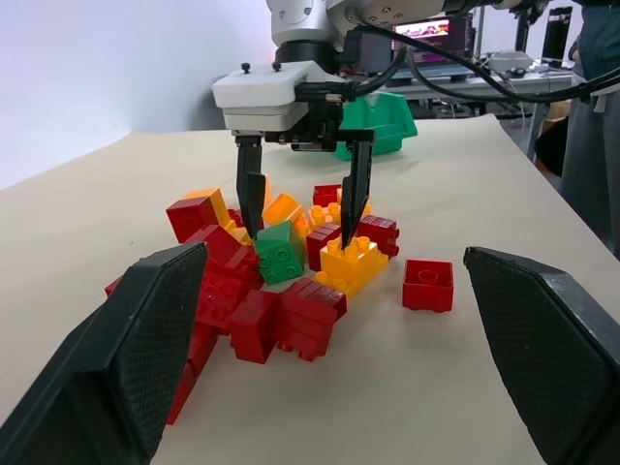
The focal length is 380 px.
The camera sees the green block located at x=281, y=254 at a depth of 28 centimetres.
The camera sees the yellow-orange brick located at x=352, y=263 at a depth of 26 centimetres.
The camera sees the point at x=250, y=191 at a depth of 29 centimetres.
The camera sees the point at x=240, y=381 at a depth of 22 centimetres.
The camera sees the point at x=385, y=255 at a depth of 30 centimetres.
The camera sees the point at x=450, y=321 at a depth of 24 centimetres.
